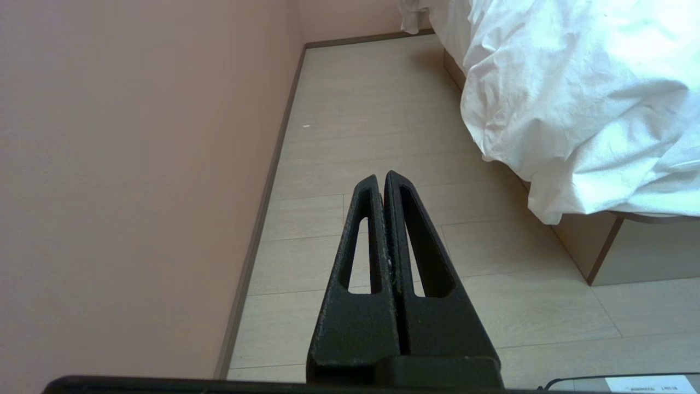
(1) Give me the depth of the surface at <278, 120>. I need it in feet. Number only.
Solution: 5.0
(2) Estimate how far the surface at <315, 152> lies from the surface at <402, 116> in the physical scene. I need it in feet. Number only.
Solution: 1.5
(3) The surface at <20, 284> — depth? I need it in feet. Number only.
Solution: 1.2
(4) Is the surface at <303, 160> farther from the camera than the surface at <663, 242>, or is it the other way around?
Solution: surface at <303, 160>
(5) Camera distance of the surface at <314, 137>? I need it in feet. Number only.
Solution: 5.1
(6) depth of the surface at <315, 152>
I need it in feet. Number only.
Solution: 4.8
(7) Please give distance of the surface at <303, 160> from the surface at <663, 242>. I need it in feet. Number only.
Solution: 3.7
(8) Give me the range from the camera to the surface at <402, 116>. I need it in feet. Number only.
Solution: 5.3
